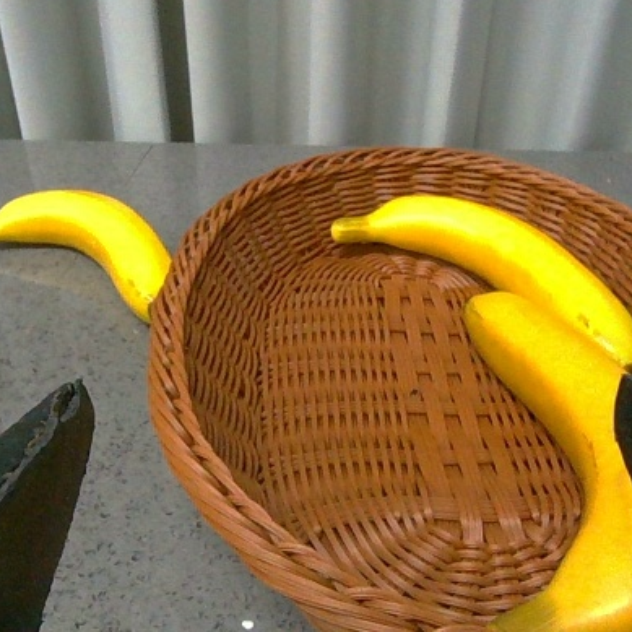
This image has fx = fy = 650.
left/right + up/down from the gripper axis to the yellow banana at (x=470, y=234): 10.3 cm to the right; 11.5 cm down
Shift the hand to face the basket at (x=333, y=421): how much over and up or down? 1.5 cm to the right; 14.7 cm down
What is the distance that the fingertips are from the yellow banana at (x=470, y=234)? 30.4 cm
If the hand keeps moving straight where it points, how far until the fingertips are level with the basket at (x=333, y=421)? 14.2 cm
